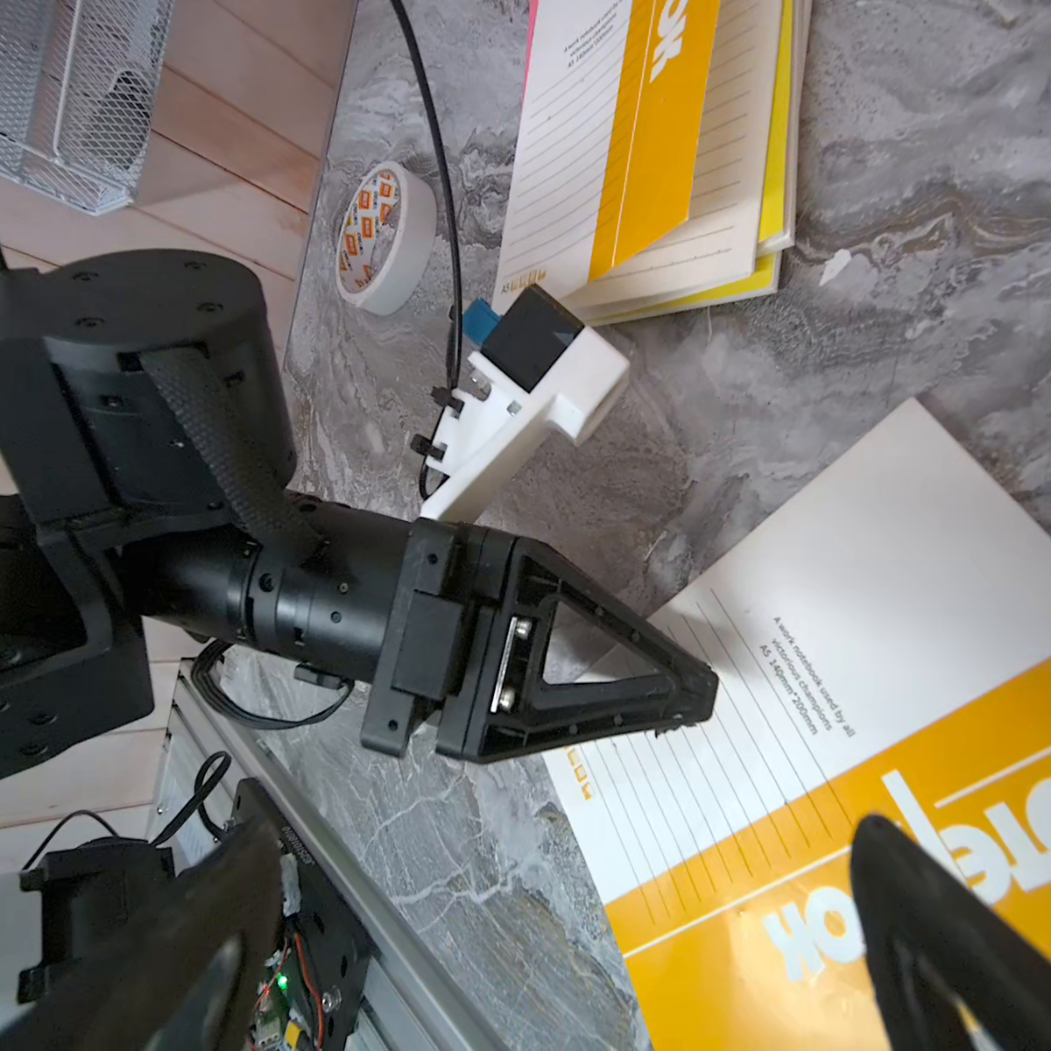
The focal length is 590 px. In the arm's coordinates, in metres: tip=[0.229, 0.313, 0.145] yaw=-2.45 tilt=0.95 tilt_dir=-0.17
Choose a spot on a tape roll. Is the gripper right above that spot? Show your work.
Tape roll: pixel (389, 213)
Where the gripper would land: (848, 754)
Gap right in the picture ≈ -0.259 m
Gap up in the picture ≈ 0.297 m
Picture right, in the arm's axes = (cos(yaw), sin(yaw)) = (cos(-2.45), sin(-2.45)) = (-0.770, -0.638)
Picture up, in the arm's axes = (-sin(yaw), cos(yaw)) = (0.638, -0.770)
Move = gap right × picture right + gap up × picture up = -0.259 × (-0.770, -0.638) + 0.297 × (0.638, -0.770) = (0.389, -0.063) m
New position = tip + move = (0.229, 0.313) + (0.389, -0.063) = (0.618, 0.250) m
Length of the move = √(0.389² + (-0.063)²) = 0.394 m
Lined up (within 0.02 m)? 0.394 ≥ 0.02, so no
